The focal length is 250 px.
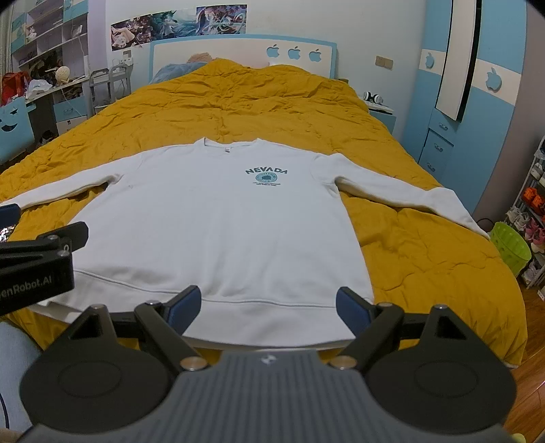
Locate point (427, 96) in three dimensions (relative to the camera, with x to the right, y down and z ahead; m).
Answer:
(1.258, -1.069, 1.547)

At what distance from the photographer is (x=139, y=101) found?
1097 mm

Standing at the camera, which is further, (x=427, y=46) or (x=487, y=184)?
(x=427, y=46)

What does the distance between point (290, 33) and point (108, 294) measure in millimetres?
2097

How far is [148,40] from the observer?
5.039ft

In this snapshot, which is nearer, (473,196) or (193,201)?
(193,201)

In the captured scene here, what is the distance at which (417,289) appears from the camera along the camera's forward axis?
0.941 ft

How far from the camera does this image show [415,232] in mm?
391

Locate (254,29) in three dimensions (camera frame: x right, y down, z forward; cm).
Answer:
(-12.2, -155.9, 153.6)

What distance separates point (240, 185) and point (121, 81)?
2038 millimetres

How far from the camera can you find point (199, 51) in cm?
161.0

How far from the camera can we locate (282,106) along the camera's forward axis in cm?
109.6

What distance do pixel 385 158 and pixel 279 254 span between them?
22.10 inches

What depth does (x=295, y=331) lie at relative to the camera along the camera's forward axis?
0.229 meters

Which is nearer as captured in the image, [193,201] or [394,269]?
[394,269]

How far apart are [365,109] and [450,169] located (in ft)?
2.480

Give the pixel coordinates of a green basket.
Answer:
[511,245]

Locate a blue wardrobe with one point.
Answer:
(477, 112)

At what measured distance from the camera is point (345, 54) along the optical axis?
1.627 m
